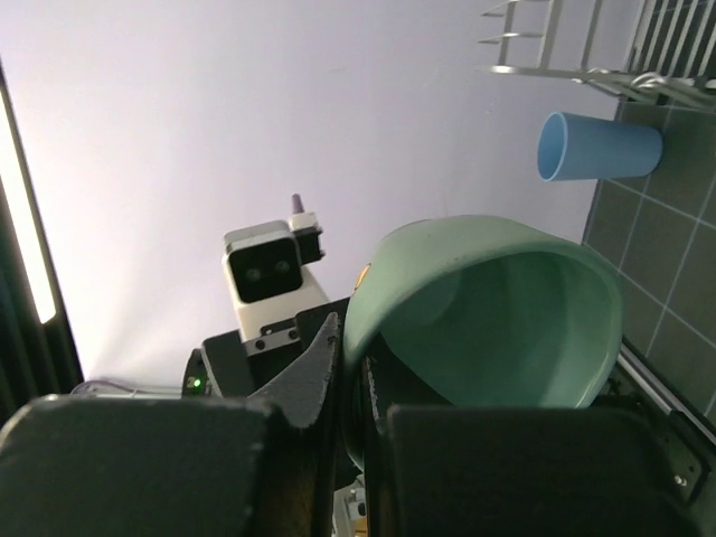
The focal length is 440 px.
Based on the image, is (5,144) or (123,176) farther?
(5,144)

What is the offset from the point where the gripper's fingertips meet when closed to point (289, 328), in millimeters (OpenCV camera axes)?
(-40, 19, 119)

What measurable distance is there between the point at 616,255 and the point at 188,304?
722mm

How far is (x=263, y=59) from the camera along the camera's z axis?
65.5 cm

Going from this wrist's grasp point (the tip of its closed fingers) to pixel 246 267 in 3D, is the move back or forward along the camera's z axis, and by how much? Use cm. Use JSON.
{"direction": "forward", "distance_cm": 11.0}

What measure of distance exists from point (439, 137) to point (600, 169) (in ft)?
0.821

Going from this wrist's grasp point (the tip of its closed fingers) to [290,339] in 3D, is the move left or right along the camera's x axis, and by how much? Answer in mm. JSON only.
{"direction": "left", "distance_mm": 39}

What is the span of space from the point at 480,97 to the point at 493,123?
4.6cm

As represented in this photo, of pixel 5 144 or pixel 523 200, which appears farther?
pixel 5 144

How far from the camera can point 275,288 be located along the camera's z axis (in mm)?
274

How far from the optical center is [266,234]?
0.262 metres

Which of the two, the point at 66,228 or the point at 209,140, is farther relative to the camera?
the point at 66,228

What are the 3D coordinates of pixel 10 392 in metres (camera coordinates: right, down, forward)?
(-1.522, 0.541, 1.889)

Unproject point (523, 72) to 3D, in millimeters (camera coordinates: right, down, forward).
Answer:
(154, -185, 410)

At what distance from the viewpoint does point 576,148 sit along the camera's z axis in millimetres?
518

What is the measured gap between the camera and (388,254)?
0.453 feet

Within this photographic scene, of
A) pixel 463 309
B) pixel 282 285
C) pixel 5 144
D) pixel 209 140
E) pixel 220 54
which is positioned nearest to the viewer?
pixel 463 309

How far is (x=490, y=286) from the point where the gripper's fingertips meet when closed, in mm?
58

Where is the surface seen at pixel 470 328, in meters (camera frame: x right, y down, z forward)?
(0.044, 0.024, 0.175)

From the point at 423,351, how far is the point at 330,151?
58.5 centimetres

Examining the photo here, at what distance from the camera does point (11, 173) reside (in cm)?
182.8

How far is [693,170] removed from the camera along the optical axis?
48.2 centimetres

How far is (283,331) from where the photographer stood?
26.4 cm

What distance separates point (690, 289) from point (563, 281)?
45.0 cm

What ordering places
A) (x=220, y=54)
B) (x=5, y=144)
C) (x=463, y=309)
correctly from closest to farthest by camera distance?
(x=463, y=309)
(x=220, y=54)
(x=5, y=144)

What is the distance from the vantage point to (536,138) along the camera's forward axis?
2.291 ft

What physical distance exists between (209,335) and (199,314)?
0.151 ft
